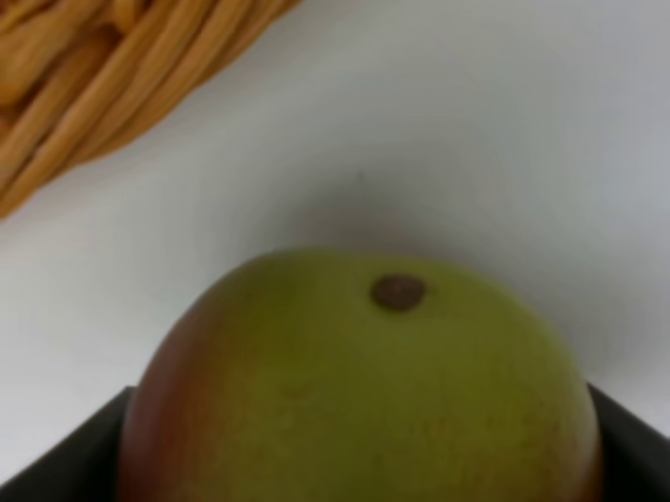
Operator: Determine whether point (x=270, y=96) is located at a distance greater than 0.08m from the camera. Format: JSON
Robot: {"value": true}
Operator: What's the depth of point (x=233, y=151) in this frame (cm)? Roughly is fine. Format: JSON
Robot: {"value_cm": 15}
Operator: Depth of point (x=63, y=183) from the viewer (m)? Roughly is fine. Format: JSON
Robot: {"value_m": 0.16}
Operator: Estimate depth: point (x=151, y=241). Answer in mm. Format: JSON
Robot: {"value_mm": 154}
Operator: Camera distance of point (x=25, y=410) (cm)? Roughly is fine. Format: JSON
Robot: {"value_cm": 17}
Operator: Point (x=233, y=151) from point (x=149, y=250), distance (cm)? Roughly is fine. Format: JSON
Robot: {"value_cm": 3}
